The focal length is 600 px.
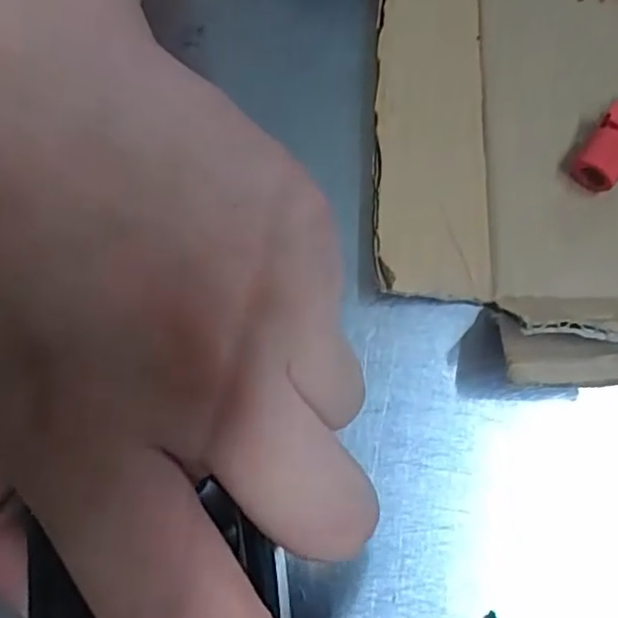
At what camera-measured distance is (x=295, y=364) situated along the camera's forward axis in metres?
0.122

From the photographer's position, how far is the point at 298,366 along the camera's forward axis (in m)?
0.123

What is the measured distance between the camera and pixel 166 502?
0.352 ft

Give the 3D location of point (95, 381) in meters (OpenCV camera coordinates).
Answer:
(-0.035, 0.011, 0.105)

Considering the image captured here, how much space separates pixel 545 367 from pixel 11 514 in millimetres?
122

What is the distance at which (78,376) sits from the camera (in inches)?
4.11

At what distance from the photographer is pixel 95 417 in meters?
0.104

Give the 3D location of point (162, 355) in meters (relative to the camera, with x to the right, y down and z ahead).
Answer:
(-0.025, 0.008, 0.107)

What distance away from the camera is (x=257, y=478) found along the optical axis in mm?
115

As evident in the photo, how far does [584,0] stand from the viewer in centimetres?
18.8

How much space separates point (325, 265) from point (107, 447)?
55 millimetres

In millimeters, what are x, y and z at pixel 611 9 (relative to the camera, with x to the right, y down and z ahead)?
(104, -103, 189)

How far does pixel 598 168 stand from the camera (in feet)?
0.530

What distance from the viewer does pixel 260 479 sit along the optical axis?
4.52 inches
